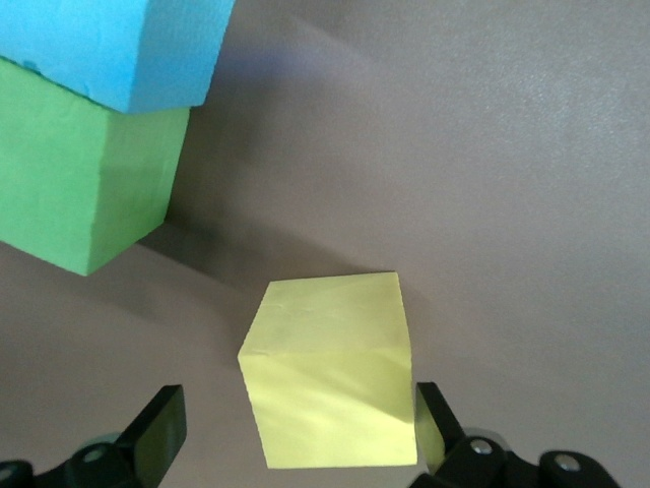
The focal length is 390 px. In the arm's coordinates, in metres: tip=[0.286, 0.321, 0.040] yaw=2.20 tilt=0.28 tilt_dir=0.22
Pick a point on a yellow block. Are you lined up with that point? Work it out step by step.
Yellow block: at (330, 377)
Going straight down, the gripper lands at: (301, 388)
Error right in the picture ≈ 0.014 m
Error up in the picture ≈ 0.017 m
Picture right, in the arm's axes = (cos(yaw), sin(yaw)) = (cos(2.20), sin(2.20)) = (-0.589, 0.808)
Picture up, in the arm's axes = (-sin(yaw), cos(yaw)) = (-0.808, -0.589)
Move = error right × picture right + error up × picture up = 0.014 × (-0.589, 0.808) + 0.017 × (-0.808, -0.589) = (-0.022, 0.001) m
Goal = tip + move = (0.286, 0.321) + (-0.022, 0.001) = (0.264, 0.322) m
Distance to move = √((-0.022)² + 0.001²) = 0.022 m
Lined up (within 0.02 m)? 0.022 ≥ 0.02, so no
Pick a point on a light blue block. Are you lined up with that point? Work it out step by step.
Light blue block: at (133, 46)
Going straight down, the gripper lands at: (301, 388)
Error right in the picture ≈ -0.040 m
Error up in the picture ≈ 0.128 m
Picture right, in the arm's axes = (cos(yaw), sin(yaw)) = (cos(2.20), sin(2.20)) = (-0.589, 0.808)
Picture up, in the arm's axes = (-sin(yaw), cos(yaw)) = (-0.808, -0.589)
Move = error right × picture right + error up × picture up = -0.040 × (-0.589, 0.808) + 0.128 × (-0.808, -0.589) = (-0.080, -0.108) m
Goal = tip + move = (0.286, 0.321) + (-0.080, -0.108) = (0.206, 0.213) m
Distance to move = √((-0.080)² + (-0.108)²) = 0.134 m
Lined up (within 0.02 m)? 0.134 ≥ 0.02, so no
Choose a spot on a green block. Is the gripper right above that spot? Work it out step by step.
Green block: at (81, 183)
Going straight down, the gripper lands at: (301, 388)
Error right in the picture ≈ -0.066 m
Error up in the picture ≈ 0.089 m
Picture right, in the arm's axes = (cos(yaw), sin(yaw)) = (cos(2.20), sin(2.20)) = (-0.589, 0.808)
Picture up, in the arm's axes = (-sin(yaw), cos(yaw)) = (-0.808, -0.589)
Move = error right × picture right + error up × picture up = -0.066 × (-0.589, 0.808) + 0.089 × (-0.808, -0.589) = (-0.033, -0.106) m
Goal = tip + move = (0.286, 0.321) + (-0.033, -0.106) = (0.253, 0.215) m
Distance to move = √((-0.033)² + (-0.106)²) = 0.111 m
Lined up (within 0.02 m)? 0.111 ≥ 0.02, so no
